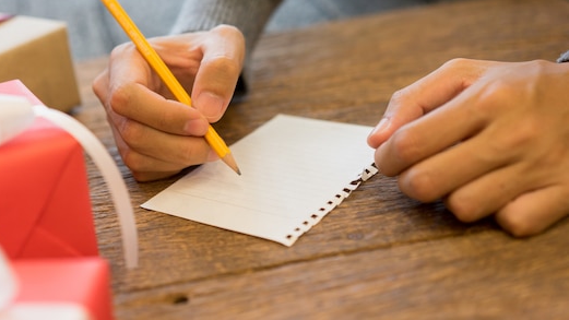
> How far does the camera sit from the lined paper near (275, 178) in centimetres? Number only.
52.2
